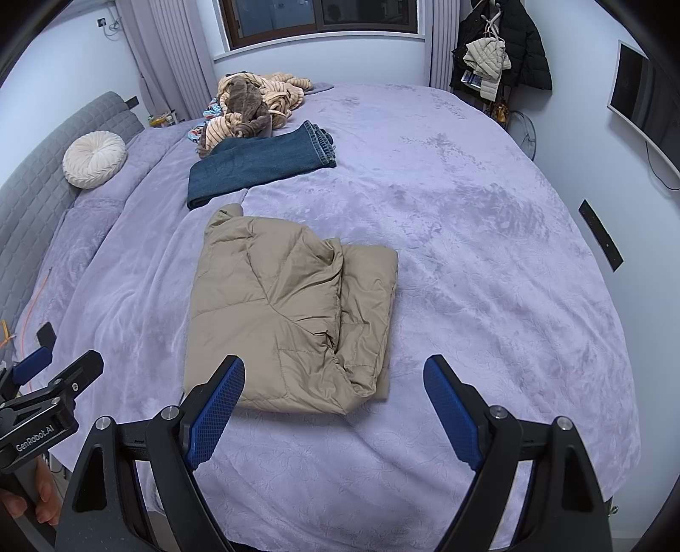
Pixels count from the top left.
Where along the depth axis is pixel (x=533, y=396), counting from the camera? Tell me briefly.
Along the camera's viewing axis, pixel (x=533, y=396) is 29cm out.
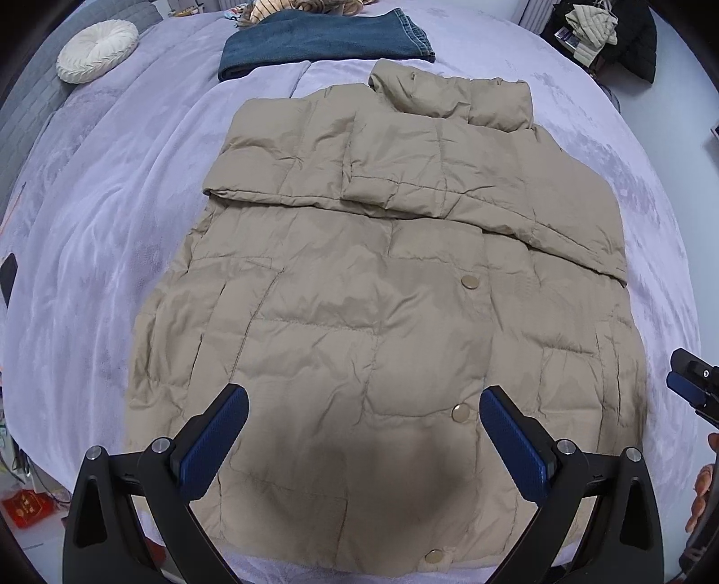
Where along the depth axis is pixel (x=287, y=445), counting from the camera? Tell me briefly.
Along the camera's viewing axis, pixel (x=287, y=445) is 18cm out.
